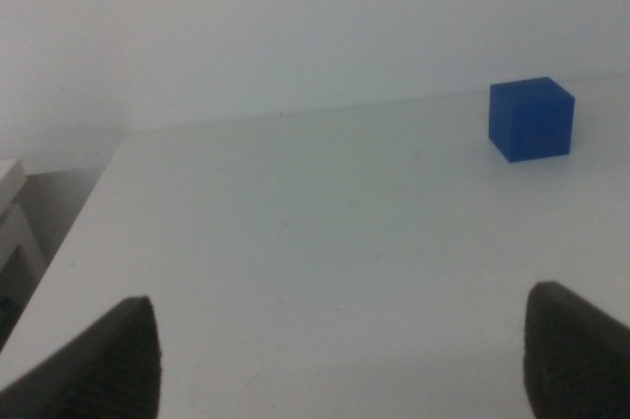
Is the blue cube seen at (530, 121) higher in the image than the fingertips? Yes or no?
Yes
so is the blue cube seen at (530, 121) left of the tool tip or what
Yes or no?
No
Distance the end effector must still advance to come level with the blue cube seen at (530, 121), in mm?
369mm
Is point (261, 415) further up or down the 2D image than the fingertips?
Down
